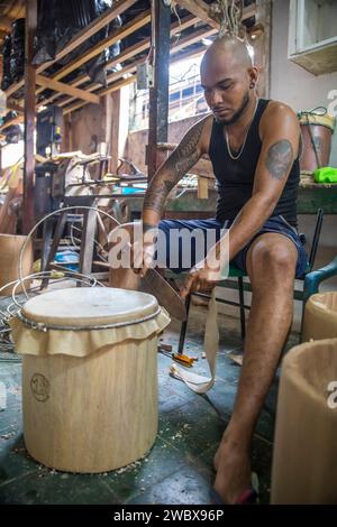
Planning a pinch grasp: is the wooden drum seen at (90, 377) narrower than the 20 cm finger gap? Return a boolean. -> false
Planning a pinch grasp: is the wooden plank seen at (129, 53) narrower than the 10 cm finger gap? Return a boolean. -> true
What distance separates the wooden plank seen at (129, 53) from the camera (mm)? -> 3735 mm, roughly.
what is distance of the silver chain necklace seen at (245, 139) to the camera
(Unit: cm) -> The camera is 144.8 cm from the silver chain necklace seen at (245, 139).
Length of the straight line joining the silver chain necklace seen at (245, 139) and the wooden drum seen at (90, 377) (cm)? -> About 90.8 cm.
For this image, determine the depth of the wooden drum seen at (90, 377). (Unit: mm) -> Maybe 1024 mm.
